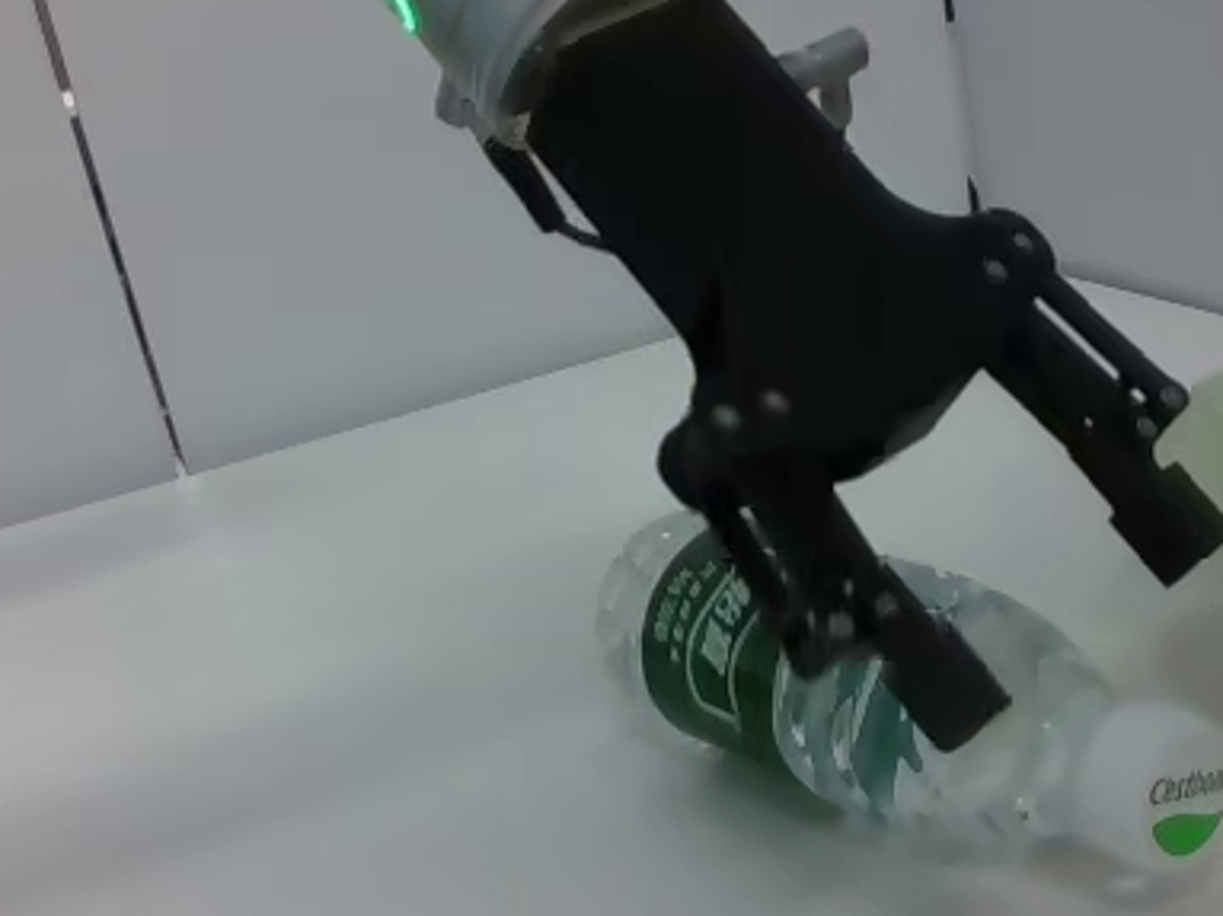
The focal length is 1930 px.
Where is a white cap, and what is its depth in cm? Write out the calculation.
Location: (1151, 777)
Edges: (1115, 858), (1188, 712)
Span in the image = √((1188 − 1115)² + (858 − 712)²) = 163 px
Physical span ≈ 3.3 cm
Depth = focal length × physical span ÷ span in the image = 1930 × 3.3 ÷ 163 = 39.1 cm
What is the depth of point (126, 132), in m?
0.808
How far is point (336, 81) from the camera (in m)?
0.833
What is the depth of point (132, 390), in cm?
83.7
